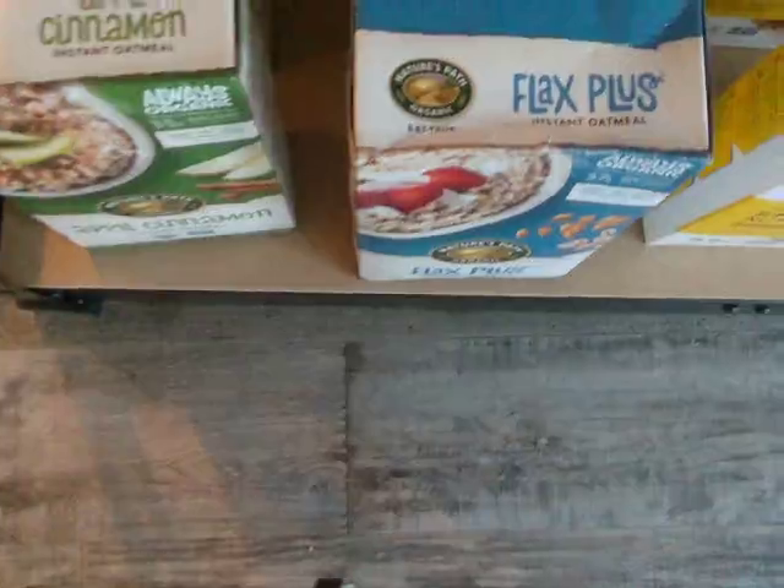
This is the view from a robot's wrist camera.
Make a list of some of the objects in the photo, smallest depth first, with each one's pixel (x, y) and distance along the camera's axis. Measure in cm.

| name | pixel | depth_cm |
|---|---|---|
| blue oatmeal box | [512, 139] | 25.5 |
| green oatmeal box | [123, 121] | 26.6 |
| yellow box | [739, 200] | 34.7 |

